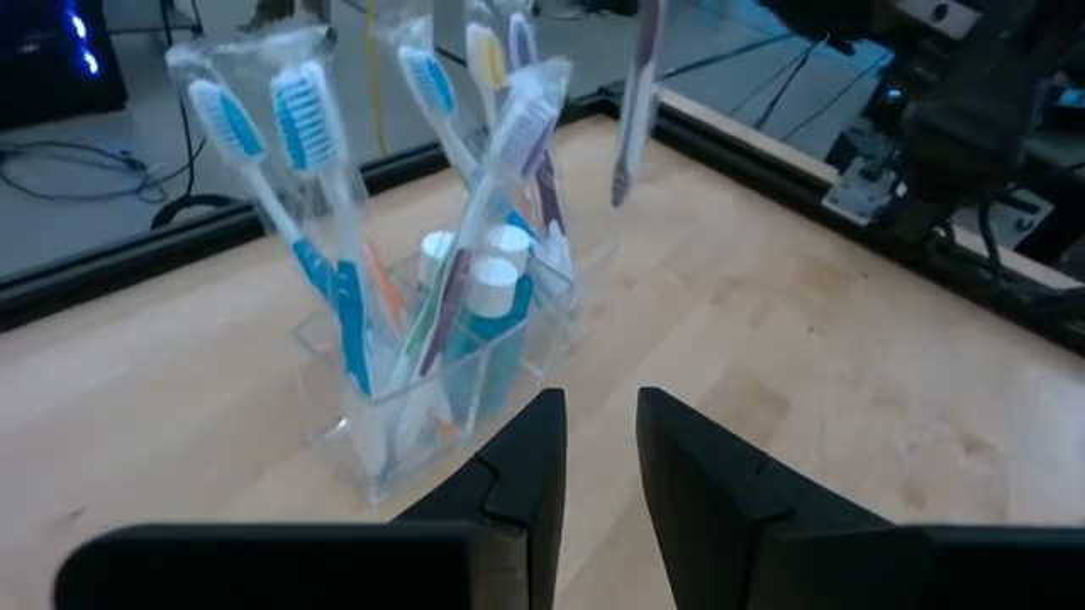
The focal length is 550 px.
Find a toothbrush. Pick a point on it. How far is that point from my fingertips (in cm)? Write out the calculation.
Where the fingertips would meet: at (597, 406), depth ≈ 11.0 cm
Toothbrush: at (228, 124), depth ≈ 18.9 cm
Forward = object depth − fingertip depth = 18.9 − 11.0 = 7.9 cm
Right of the fingertips ≈ -12.1 cm
Down from the fingertips ≈ -8.4 cm
Distance = √(forward² + right² + down²) = √(7.9² + (-12.1)² + (-8.4)²) = 16.7 cm
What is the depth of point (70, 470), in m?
0.241
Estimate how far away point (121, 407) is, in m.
0.268
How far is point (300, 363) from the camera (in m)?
0.309
